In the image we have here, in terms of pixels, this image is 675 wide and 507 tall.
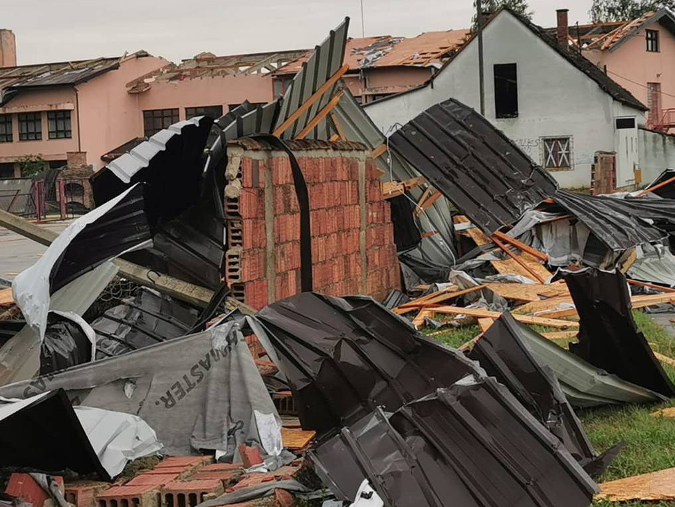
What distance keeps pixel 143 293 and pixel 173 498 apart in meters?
3.54

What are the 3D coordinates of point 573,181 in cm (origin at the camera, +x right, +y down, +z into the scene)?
(832, -253, 3744)

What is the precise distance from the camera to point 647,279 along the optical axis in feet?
40.3

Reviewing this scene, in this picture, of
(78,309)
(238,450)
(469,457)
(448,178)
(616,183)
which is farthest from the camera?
(616,183)

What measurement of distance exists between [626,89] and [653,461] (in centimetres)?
4198

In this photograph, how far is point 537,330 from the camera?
30.6 feet

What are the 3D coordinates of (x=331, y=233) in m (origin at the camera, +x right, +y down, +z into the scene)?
(-0.05, -0.18, 9.52)

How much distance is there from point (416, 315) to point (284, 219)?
7.85 ft

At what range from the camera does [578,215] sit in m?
13.2

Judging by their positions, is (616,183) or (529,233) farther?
(616,183)

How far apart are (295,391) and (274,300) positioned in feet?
9.42

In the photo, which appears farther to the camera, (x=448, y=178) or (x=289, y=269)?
(x=448, y=178)

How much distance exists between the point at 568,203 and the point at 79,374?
887 cm

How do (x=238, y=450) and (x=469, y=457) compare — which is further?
(x=238, y=450)

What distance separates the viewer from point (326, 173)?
9.39 metres

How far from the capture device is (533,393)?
5286mm

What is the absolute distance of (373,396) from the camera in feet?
17.7

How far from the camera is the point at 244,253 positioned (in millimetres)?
7709

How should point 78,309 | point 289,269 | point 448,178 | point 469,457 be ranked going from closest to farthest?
point 469,457 → point 78,309 → point 289,269 → point 448,178

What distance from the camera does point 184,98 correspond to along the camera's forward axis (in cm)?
5032

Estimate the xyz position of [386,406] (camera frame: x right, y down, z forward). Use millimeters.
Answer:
(245, 756, 5302)

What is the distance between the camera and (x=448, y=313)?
1025 cm

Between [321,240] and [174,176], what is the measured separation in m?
1.45
